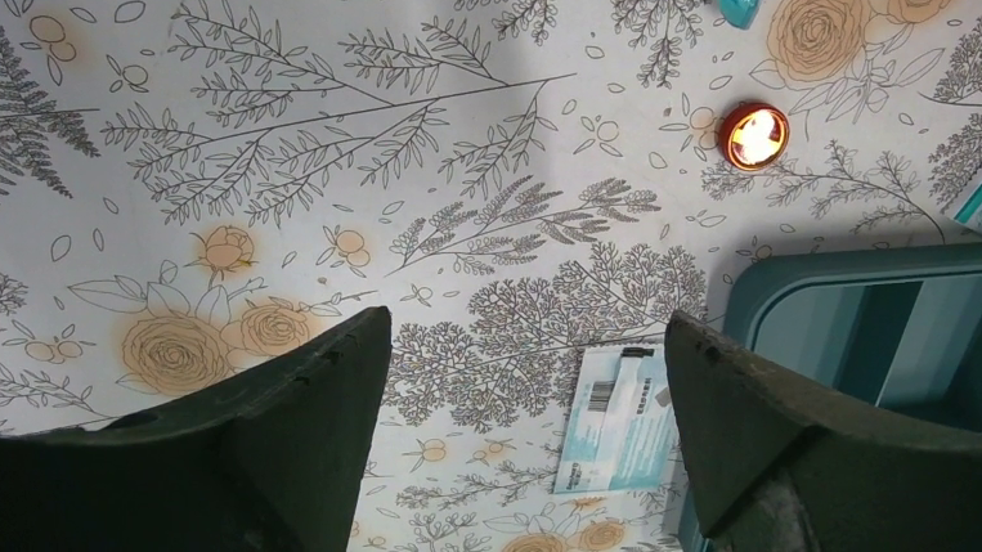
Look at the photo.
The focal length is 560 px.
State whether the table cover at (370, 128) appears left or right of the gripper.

left

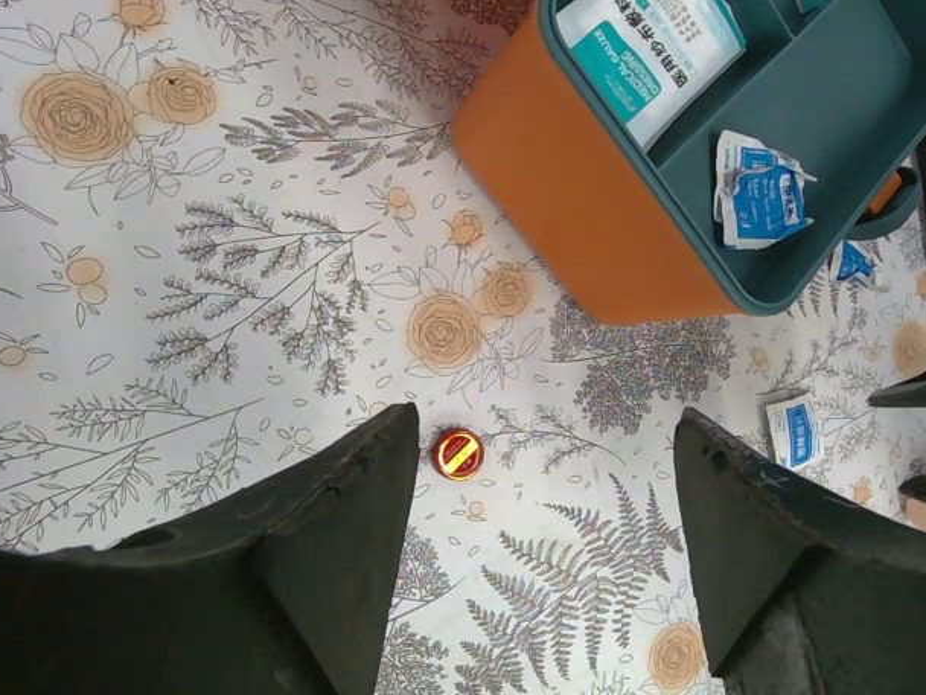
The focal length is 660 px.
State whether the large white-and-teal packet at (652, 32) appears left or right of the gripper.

right

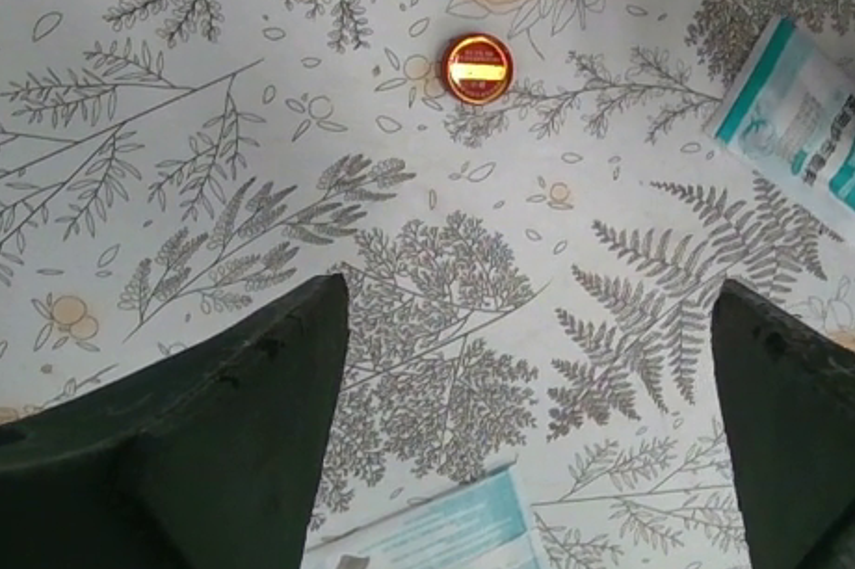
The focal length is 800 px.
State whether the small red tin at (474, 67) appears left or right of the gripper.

left

